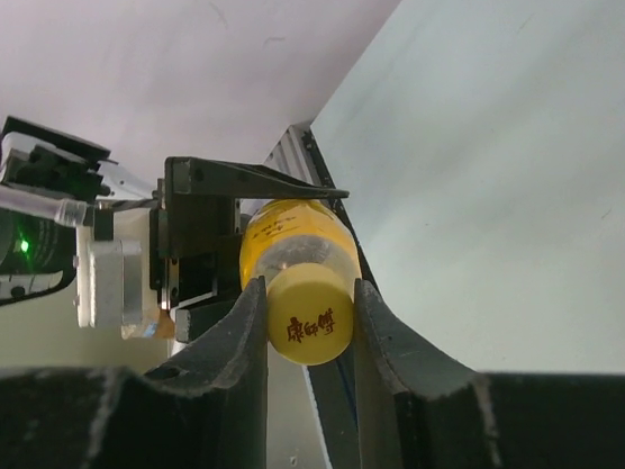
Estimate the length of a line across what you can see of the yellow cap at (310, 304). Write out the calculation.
Actual size ≈ 3.1 cm
Edges: (310, 263), (310, 364)
Size in the image = 364 - 263 = 101 px
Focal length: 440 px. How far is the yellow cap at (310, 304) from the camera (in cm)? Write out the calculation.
Distance = focal length × actual size / size in the image = 440 × 3.1 / 101 = 13.5 cm
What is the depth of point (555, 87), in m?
0.420
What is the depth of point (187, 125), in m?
0.791
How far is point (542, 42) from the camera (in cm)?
44.7
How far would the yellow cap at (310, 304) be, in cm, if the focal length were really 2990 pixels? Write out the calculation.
Distance = focal length × actual size / size in the image = 2990 × 3.1 / 101 = 91.8 cm
